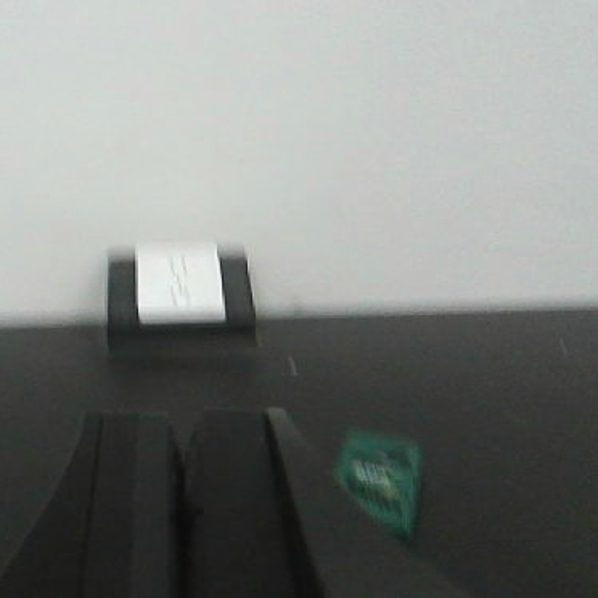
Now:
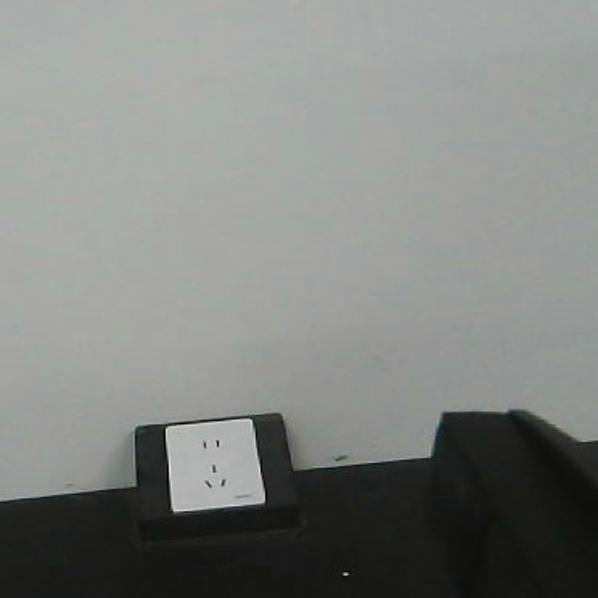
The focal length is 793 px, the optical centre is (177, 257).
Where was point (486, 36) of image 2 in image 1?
out of view
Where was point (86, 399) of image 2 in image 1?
[65, 226]
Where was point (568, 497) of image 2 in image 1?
on the gripper
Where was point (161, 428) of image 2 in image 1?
[133, 257]
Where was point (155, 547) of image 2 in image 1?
[119, 349]
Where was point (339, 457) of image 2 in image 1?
[296, 303]
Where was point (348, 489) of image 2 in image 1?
[301, 323]
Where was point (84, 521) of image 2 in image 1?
[55, 334]
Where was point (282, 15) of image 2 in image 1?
out of view
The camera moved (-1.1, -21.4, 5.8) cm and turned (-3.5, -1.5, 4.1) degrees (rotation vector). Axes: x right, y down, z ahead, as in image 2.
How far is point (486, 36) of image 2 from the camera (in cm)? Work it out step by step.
Same point in image 1: out of view, so can't triangulate
Depth ≈ 68.7 cm
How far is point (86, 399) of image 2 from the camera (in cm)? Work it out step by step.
Same point in image 1: (65, 226)
Lens distortion: small
With the camera's turn undone = (65, 226) rotated by (3.5, 1.5, -4.1) degrees = (82, 185)
Parallax in y = 185 - 399 = -214 px
Pixels from centre = 185 - 257 = -72 px
Depth = (focal length * move down - pixels from centre * move ahead) / parallax = (793 * (-21.4) - (-72) * 5.8) / (-214) = (-16970.2 - (-417.6)) / (-214) = -16552.6 / (-214) = 77.3 cm
